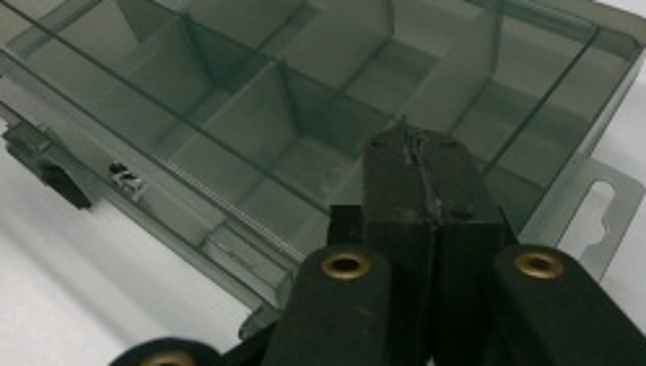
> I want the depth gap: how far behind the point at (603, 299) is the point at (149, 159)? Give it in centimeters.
9.6 cm
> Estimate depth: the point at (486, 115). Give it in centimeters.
20.7 cm
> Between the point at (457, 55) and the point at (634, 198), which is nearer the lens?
the point at (634, 198)
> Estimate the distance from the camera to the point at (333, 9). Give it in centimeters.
19.9 cm
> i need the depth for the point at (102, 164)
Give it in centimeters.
18.1 cm
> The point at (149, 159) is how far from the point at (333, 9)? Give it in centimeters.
8.6 cm
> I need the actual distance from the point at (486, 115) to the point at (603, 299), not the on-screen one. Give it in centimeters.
15.2 cm
